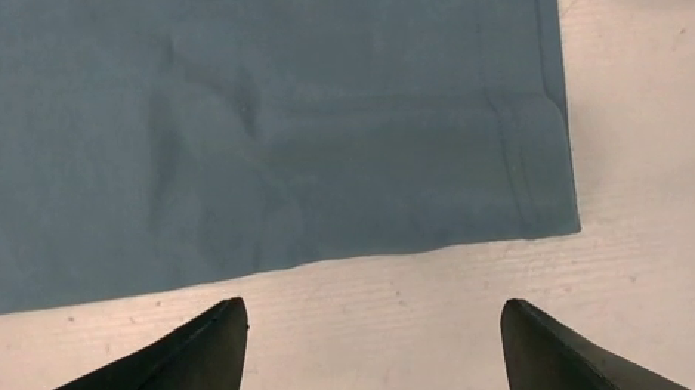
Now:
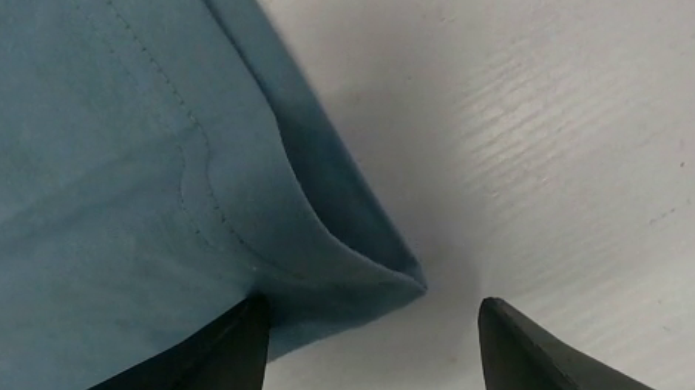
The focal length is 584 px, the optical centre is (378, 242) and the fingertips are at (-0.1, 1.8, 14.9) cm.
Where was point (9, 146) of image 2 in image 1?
[397, 58]
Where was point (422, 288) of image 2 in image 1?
[578, 229]
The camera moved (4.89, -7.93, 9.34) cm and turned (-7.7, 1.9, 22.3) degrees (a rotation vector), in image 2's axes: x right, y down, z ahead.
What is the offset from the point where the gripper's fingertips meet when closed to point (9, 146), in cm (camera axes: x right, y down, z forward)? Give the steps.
Match in image 1: (397, 58)
Lens distortion: small
Without the rotation = (397, 58) rotated by (7.7, -1.9, -22.3) degrees = (288, -20)
Parallax in x = 288 − 9 = 279 px
Pixels from centre = 288 − 378 = -90 px
Depth = (focal length × move right − pixels from centre × move ahead) / parallax = (584 × 4.89 − (-90) × 9.34) / 279 = (2855.76 − (-840.6)) / 279 = 3696.36 / 279 = 13.2 cm
Right of the camera = (x − centre x) × depth / focal length = (9 − 378) × 13.2 / 584 = -8.3 cm
Down from the camera = (y − centre y) × depth / focal length = (146 − 242) × 13.2 / 584 = -2.2 cm
From the fingertips = (right, down, depth) − fingertips = (-8.3, -2.2, 13.2) − (-0.1, 1.8, 14.9) = (-8.2, -4.0, -1.7) cm
Between the fingers? no
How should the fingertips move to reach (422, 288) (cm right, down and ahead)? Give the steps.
Match in image 1: (578, 229)
Lens distortion: small
Without the rotation = (578, 229) rotated by (7.7, -1.9, -22.3) degrees = (526, 80)
Parallax in y = 80 − 288 = -208 px
Pixels from centre = 80 − 242 = -162 px
Depth = (focal length × move down − pixels from centre × move ahead) / parallax = (584 × (-7.93) − (-162) × 9.34) / (-208) = (-4631.12 − (-1513.08)) / (-208) = -3118.04 / (-208) = 15.0 cm
Right of the camera = (x − centre x) × depth / focal length = (422 − 378) × 15.0 / 584 = 1.1 cm
Down from the camera = (y − centre y) × depth / focal length = (288 − 242) × 15.0 / 584 = 1.2 cm
From the fingertips = (right, down, depth) − fingertips = (1.1, 1.2, 15.0) − (-0.1, 1.8, 14.9) = (1.2, -0.6, 0.1) cm
Between the fingers? maybe
